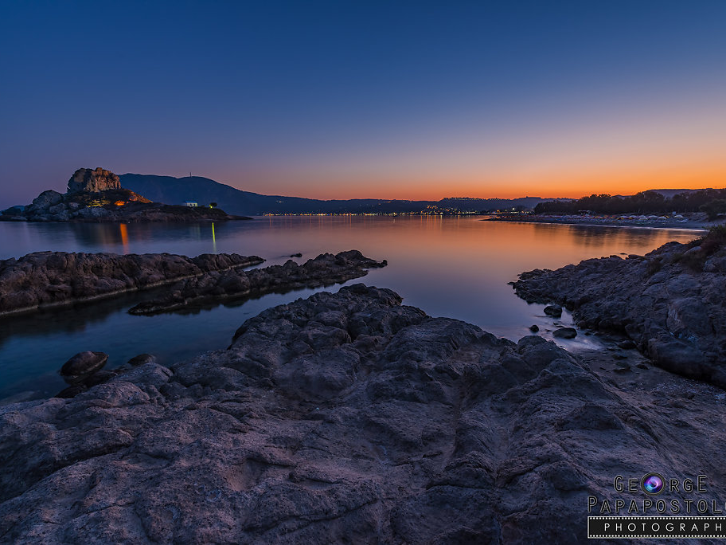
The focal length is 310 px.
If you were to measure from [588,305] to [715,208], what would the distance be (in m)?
94.5

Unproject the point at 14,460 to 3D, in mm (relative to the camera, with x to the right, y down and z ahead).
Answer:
(-5742, 3104, 4891)

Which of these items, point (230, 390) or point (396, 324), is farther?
point (396, 324)

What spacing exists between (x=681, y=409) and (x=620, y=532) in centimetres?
503

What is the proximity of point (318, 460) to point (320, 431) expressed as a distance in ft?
2.48

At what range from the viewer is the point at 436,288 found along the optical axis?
84.4ft

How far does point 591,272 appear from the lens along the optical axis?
831 inches

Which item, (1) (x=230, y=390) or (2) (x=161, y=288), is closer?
(1) (x=230, y=390)

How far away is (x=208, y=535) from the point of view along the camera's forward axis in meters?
3.40

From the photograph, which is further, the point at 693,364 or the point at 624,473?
the point at 693,364

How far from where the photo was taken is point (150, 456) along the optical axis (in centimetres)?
485

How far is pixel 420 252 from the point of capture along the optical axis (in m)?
45.3

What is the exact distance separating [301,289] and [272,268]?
5357 millimetres

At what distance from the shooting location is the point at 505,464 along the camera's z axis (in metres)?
4.39

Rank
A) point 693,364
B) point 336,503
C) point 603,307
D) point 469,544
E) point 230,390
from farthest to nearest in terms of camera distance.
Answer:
point 603,307 > point 693,364 > point 230,390 > point 336,503 > point 469,544

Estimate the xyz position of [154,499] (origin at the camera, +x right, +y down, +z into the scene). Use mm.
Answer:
(-2623, 2858, 3803)

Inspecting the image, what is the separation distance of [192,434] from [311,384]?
2.90 metres

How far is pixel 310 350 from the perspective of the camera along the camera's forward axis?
984 cm

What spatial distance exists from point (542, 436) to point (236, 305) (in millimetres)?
19493

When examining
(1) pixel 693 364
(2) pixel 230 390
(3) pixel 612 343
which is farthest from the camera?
(3) pixel 612 343

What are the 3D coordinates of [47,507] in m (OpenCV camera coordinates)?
(-3.98, 2.97, 3.76)

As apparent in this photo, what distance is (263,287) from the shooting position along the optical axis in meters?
24.8

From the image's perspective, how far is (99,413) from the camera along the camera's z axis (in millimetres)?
5945
